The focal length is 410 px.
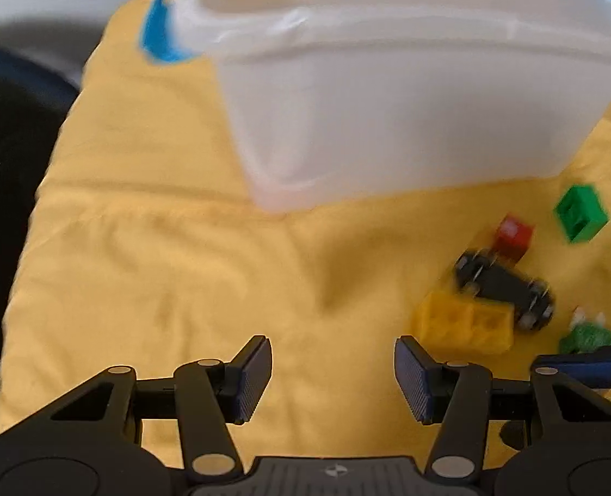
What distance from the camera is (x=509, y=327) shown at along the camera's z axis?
193 mm

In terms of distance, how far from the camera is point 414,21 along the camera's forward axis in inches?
5.23

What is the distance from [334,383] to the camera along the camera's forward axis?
8.05 inches

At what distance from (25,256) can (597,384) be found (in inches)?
13.78

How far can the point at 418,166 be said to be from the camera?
9.28 inches

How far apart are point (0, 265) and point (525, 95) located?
57.5 centimetres

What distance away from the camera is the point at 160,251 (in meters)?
0.244

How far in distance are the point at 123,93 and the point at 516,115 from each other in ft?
1.051

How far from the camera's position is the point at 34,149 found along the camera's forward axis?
0.537 metres

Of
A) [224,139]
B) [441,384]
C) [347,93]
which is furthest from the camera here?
[224,139]

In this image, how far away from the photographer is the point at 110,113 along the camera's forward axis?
314 millimetres

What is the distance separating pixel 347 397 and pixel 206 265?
0.112 m

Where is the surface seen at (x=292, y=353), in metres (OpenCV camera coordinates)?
(-0.007, 0.056, 0.213)

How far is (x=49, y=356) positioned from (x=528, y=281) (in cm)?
29.5

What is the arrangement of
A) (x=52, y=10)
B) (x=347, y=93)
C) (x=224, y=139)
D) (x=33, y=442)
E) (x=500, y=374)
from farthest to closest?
1. (x=52, y=10)
2. (x=224, y=139)
3. (x=500, y=374)
4. (x=347, y=93)
5. (x=33, y=442)

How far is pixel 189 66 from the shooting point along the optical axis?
339 millimetres

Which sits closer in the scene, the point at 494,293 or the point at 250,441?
the point at 250,441

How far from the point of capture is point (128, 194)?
0.870ft

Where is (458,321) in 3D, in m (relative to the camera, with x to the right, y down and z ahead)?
(0.080, 0.038, 0.200)

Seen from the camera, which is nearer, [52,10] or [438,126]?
[438,126]

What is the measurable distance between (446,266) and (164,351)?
0.173 metres

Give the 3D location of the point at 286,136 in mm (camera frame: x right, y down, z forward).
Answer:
(-10, -55, 195)

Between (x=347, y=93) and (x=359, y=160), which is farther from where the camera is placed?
(x=359, y=160)
